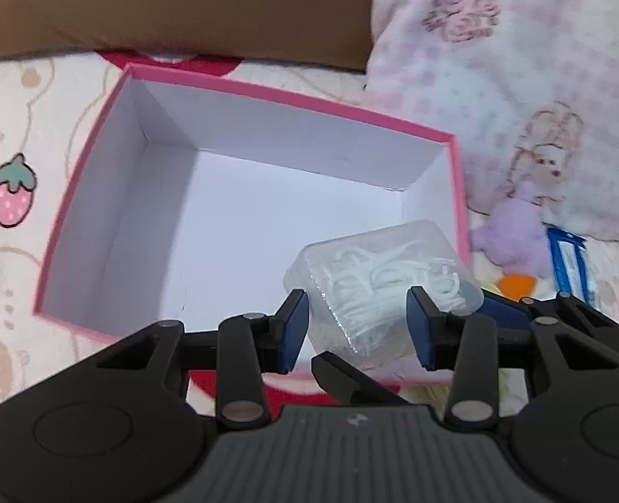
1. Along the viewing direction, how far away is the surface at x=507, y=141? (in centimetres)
I'd estimate 34.5 centimetres.
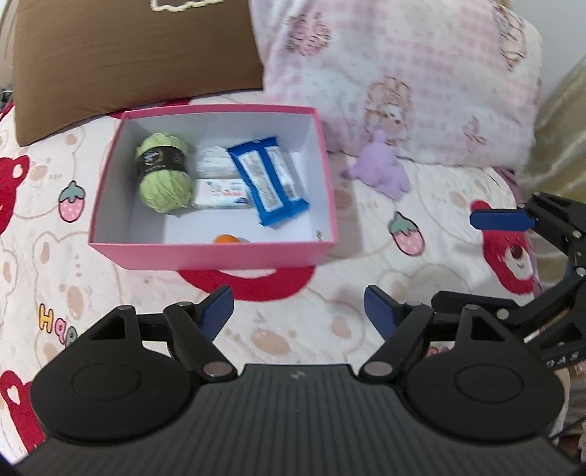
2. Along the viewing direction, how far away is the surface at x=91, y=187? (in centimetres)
I'd estimate 37.4 centimetres.
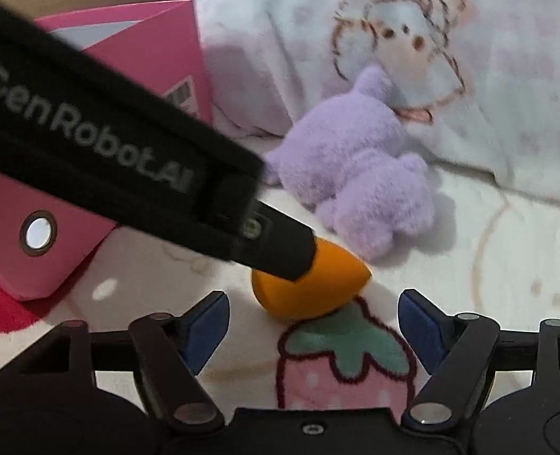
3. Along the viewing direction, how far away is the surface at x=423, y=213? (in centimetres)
I'd estimate 19.4 centimetres.
